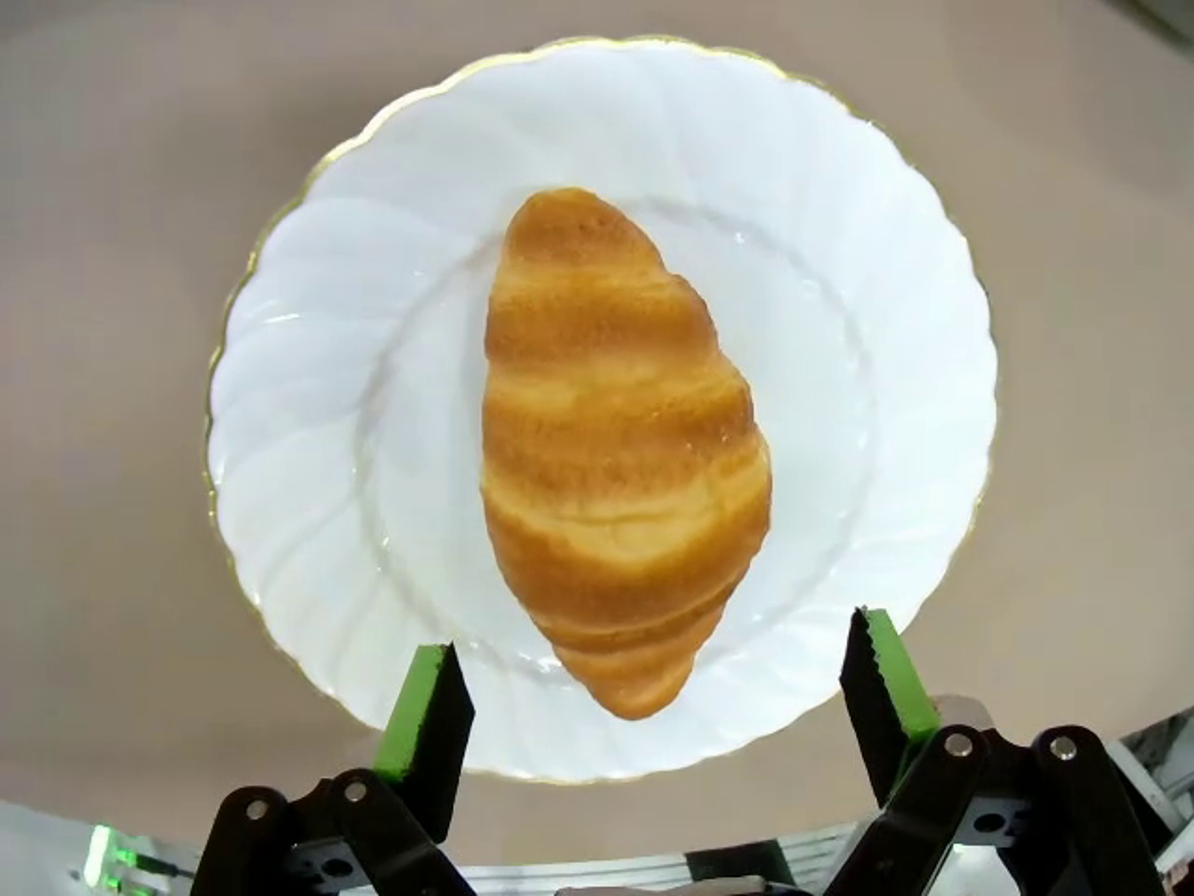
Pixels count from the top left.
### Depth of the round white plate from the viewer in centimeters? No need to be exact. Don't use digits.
fifteen centimetres

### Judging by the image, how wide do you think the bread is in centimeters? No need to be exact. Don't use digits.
seven centimetres

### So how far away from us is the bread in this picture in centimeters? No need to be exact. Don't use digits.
thirteen centimetres

